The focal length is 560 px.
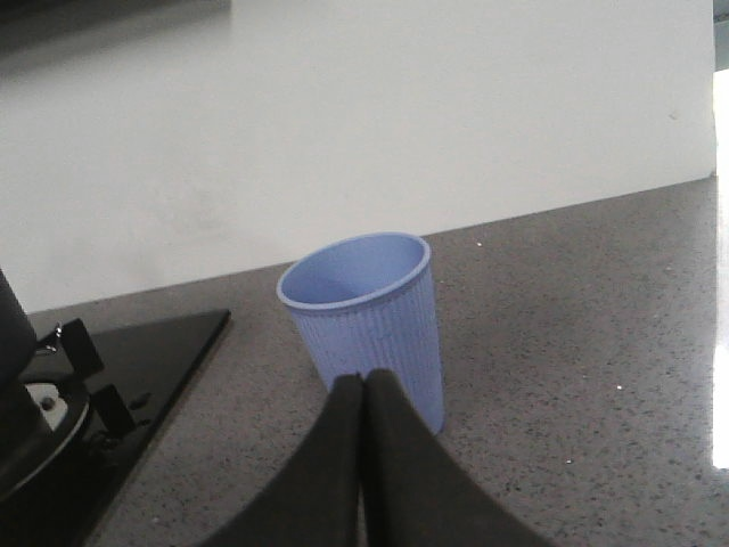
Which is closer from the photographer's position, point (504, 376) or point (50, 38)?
point (504, 376)

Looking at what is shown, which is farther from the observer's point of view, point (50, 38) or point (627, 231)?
point (50, 38)

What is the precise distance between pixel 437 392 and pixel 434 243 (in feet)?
0.885

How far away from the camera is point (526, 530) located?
0.063 meters

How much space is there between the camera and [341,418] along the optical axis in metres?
0.092

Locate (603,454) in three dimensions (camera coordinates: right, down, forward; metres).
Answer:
(0.115, 0.094, 0.275)

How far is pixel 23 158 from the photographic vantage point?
23.44 inches

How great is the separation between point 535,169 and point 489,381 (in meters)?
0.273

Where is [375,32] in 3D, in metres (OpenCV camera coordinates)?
(0.006, -0.208, 0.508)

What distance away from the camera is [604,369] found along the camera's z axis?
32.9 centimetres

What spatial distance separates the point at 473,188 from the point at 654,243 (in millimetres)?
177

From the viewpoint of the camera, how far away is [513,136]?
0.534 metres

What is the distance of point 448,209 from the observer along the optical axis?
0.573m

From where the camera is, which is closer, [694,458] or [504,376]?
[694,458]

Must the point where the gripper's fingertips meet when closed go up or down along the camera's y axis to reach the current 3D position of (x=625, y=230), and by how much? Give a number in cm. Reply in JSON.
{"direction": "up", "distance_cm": 5.8}

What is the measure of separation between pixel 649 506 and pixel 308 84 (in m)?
0.437

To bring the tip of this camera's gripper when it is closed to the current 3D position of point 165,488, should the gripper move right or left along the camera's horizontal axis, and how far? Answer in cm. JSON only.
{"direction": "left", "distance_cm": 12.1}

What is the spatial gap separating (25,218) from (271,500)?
0.672 meters

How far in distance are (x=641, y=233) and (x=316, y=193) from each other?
30.7 centimetres

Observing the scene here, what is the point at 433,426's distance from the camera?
1.017 ft

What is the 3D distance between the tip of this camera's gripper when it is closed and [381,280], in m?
0.211

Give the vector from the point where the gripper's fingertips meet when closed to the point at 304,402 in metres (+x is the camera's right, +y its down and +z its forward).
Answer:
(-0.044, 0.063, 0.258)

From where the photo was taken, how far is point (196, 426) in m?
0.383

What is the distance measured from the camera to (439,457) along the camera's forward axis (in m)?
0.081

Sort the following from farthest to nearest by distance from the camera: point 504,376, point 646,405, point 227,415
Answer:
1. point 227,415
2. point 504,376
3. point 646,405

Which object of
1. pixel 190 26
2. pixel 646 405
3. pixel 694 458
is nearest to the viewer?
pixel 694 458

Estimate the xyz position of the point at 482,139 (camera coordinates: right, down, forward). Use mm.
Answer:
(109, -117, 538)
